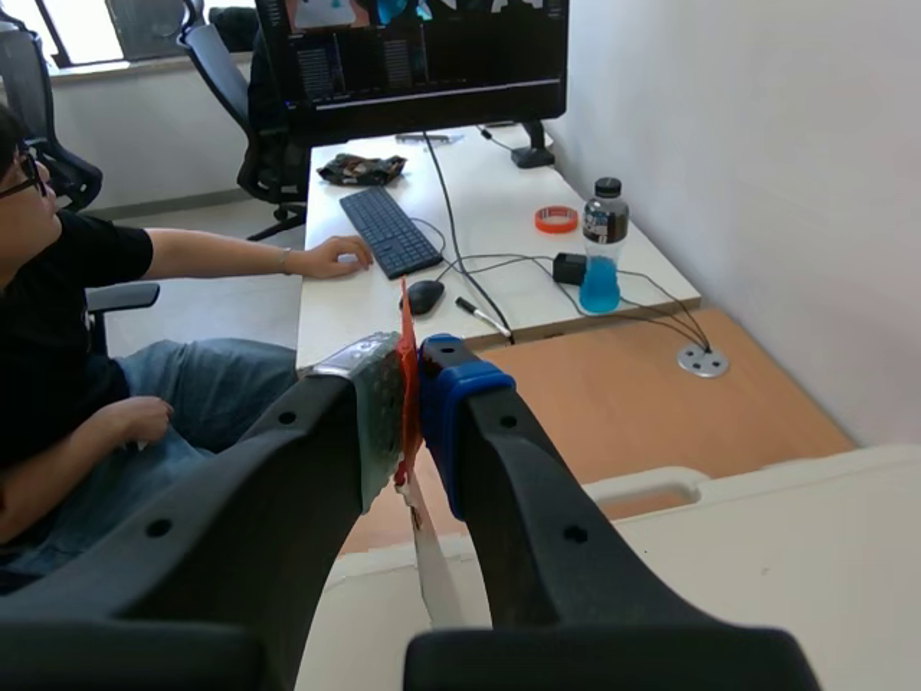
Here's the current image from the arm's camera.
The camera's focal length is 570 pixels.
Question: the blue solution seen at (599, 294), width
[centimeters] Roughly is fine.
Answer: 6 cm

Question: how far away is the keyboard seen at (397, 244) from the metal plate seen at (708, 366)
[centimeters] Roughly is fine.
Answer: 65 cm

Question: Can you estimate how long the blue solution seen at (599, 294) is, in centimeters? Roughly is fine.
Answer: 9 cm

